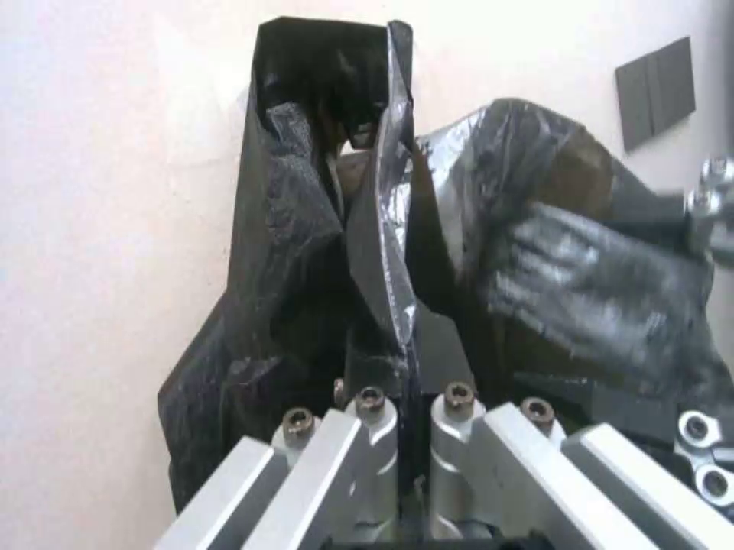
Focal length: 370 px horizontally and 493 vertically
What depth does the camera see the surface at (4,459) at, in cm? Answer: 25.4 cm
